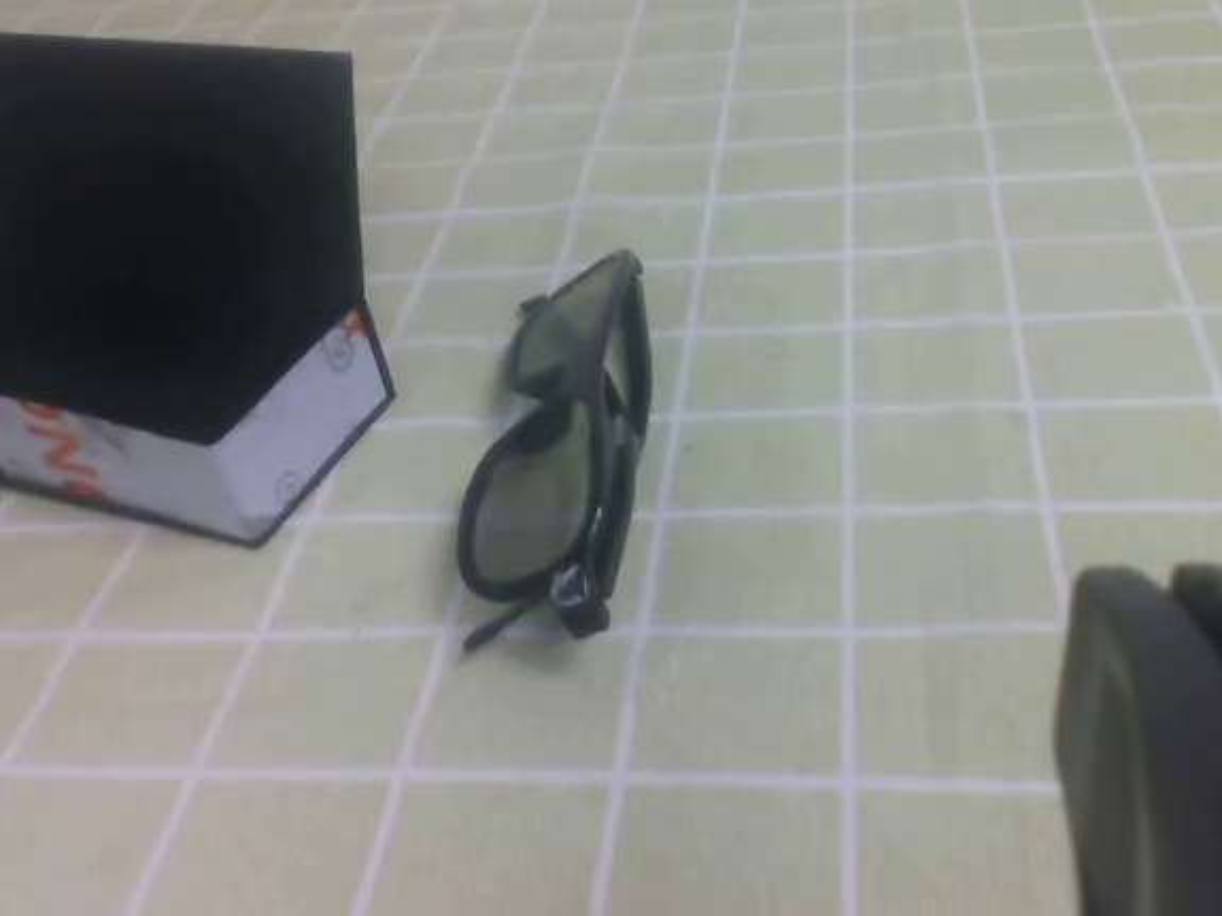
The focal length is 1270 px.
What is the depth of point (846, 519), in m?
0.320
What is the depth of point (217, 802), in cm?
27.9
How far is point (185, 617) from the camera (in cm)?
32.3
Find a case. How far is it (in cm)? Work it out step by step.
Pixel: (179, 258)
Opposite edges: (197, 45), (197, 530)
Apparent size = 530 - 45 = 485 px
Real size ~ 13.0 cm
Depth = focal length * real size / apparent size = 1270 * 13.0 / 485 = 34.0 cm
